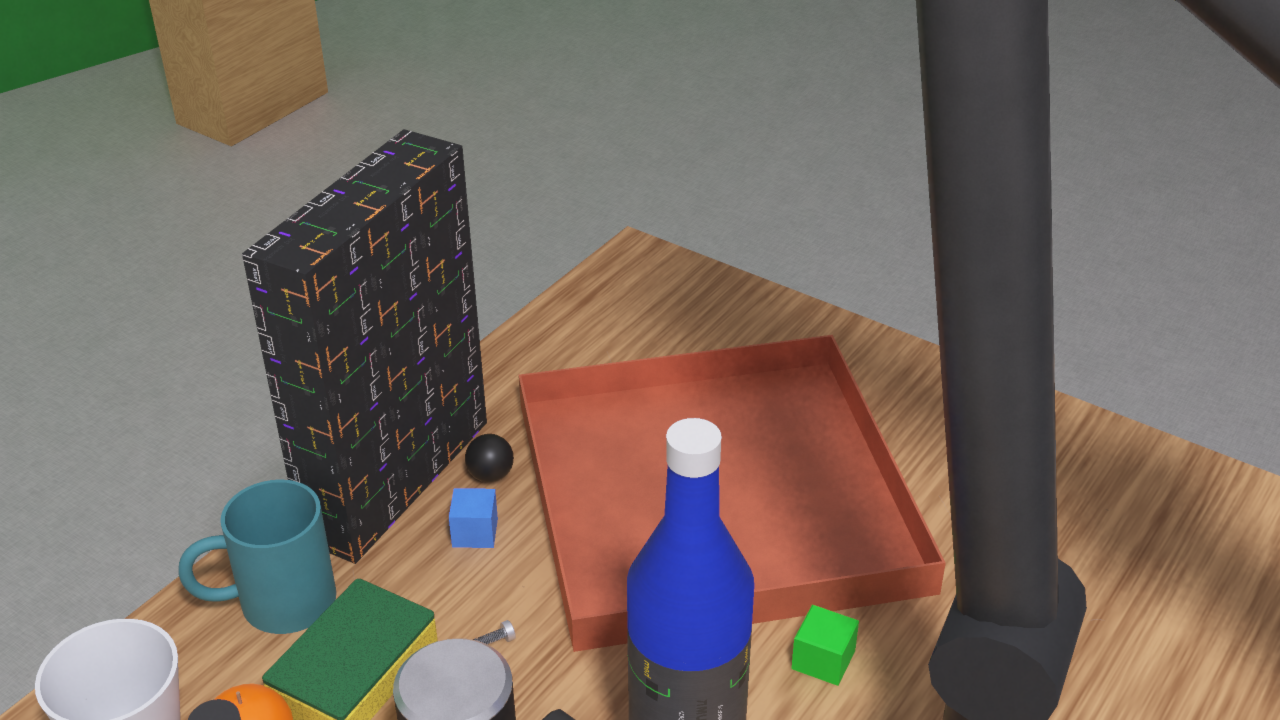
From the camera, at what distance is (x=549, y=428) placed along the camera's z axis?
1285 mm

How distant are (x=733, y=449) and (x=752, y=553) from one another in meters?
0.121

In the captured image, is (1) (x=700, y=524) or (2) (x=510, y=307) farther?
(2) (x=510, y=307)

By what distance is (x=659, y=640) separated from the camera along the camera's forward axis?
87.9cm

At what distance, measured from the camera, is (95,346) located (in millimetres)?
2815

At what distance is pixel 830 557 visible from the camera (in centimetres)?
116.4

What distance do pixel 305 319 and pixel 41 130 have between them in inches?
107.61

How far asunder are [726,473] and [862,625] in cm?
18.8

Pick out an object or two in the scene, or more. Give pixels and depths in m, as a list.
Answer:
- bottle (690,596): 0.861 m
- block (473,518): 1.158 m

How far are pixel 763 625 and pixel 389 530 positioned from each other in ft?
1.007

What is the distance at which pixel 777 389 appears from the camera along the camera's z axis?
132.5 cm

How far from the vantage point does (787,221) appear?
3.139m

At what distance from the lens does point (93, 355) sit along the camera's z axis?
279.3 centimetres

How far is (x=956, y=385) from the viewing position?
28.87 inches

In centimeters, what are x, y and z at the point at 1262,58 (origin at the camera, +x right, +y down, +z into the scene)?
(24.4, -11.8, 59.0)

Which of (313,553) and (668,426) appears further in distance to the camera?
(668,426)

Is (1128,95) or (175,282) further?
(1128,95)

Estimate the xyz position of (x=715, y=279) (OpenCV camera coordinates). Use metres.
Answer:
(0.073, -0.078, 1.462)
